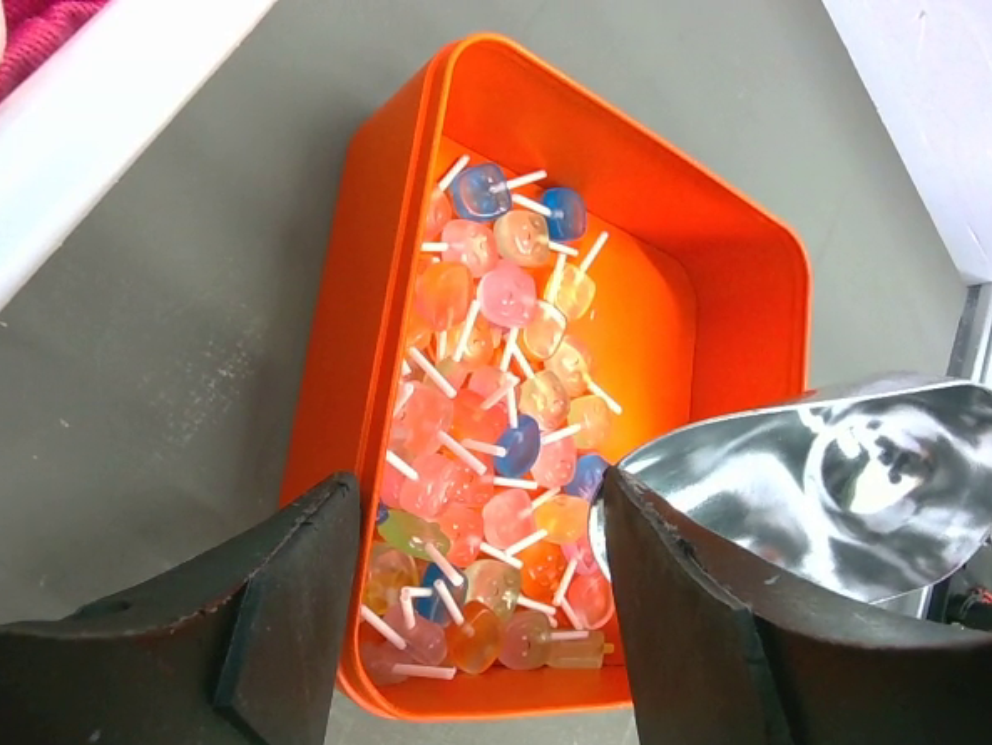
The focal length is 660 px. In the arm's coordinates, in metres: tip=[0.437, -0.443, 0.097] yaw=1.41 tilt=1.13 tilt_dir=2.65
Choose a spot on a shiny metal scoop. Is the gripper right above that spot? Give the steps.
Shiny metal scoop: pixel (862, 486)
Spot straight below the gripper: (350, 492)
Offset right in the picture ≈ 0.099 m
Offset up in the picture ≈ 0.001 m
Picture right, in the arm's axes = (cos(yaw), sin(yaw)) = (cos(1.41), sin(1.41)) = (0.160, 0.987)
Picture up, in the arm's axes = (-sin(yaw), cos(yaw)) = (-0.987, 0.160)
Move = offset right × picture right + offset up × picture up = 0.099 × (0.160, 0.987) + 0.001 × (-0.987, 0.160) = (0.015, 0.098) m
New position = tip + move = (0.437, -0.443) + (0.015, 0.098) = (0.452, -0.345) m
Distance to move = √(0.015² + 0.098²) = 0.099 m
Lined up (within 0.02 m)? 0.099 ≥ 0.02, so no
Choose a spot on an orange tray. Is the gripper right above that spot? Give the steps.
Orange tray: pixel (695, 335)
Spot straight below the gripper: (350, 492)
Offset right in the picture ≈ 0.174 m
Offset up in the picture ≈ 0.077 m
Picture right, in the arm's axes = (cos(yaw), sin(yaw)) = (cos(1.41), sin(1.41)) = (0.160, 0.987)
Picture up, in the arm's axes = (-sin(yaw), cos(yaw)) = (-0.987, 0.160)
Move = offset right × picture right + offset up × picture up = 0.174 × (0.160, 0.987) + 0.077 × (-0.987, 0.160) = (-0.048, 0.184) m
New position = tip + move = (0.437, -0.443) + (-0.048, 0.184) = (0.389, -0.259) m
Distance to move = √((-0.048)² + 0.184²) = 0.190 m
Lined up (within 0.02 m)? 0.190 ≥ 0.02, so no
